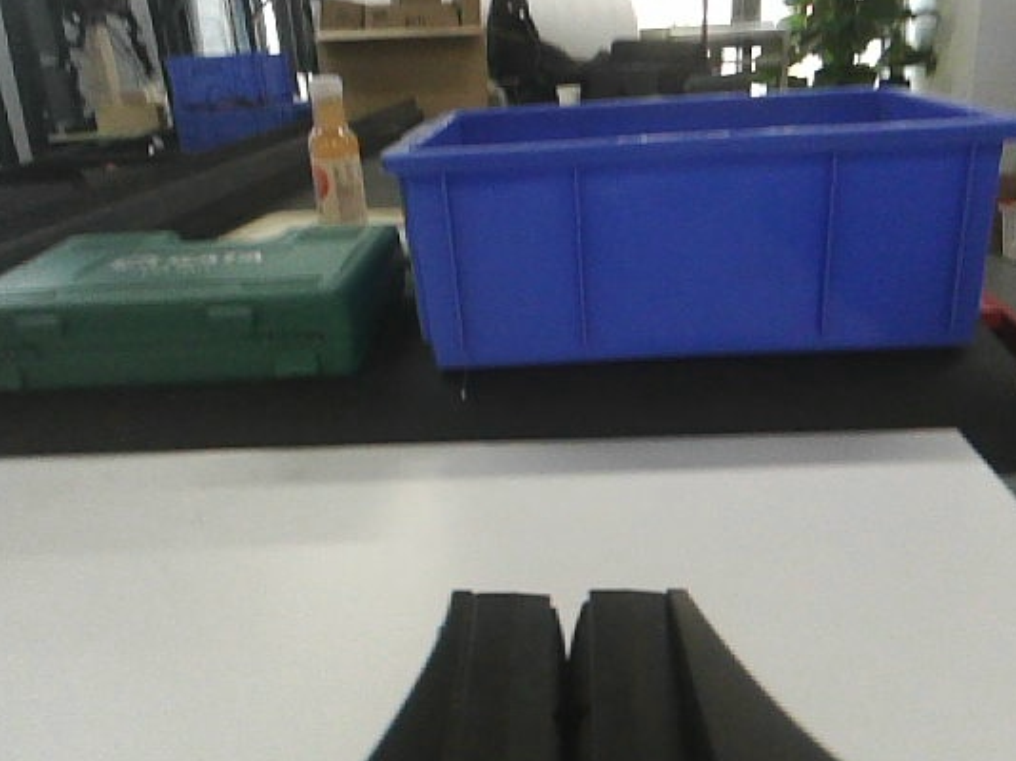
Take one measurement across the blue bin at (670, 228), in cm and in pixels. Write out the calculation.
Real size ≈ 44.3 cm
Edge pixels: (409, 241), (993, 213)
Size in the image = √((993 − 409)² + (241 − 213)²) = 585 px
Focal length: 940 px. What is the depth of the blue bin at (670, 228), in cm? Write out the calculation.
Depth = focal length × real size / size in the image = 940 × 44.3 / 585 = 71.2 cm
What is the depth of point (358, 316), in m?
0.784
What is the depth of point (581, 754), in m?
0.088
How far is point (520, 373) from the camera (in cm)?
77.9
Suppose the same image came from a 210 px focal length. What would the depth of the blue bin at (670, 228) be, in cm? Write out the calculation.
Depth = focal length × real size / size in the image = 210 × 44.3 / 585 = 15.9 cm
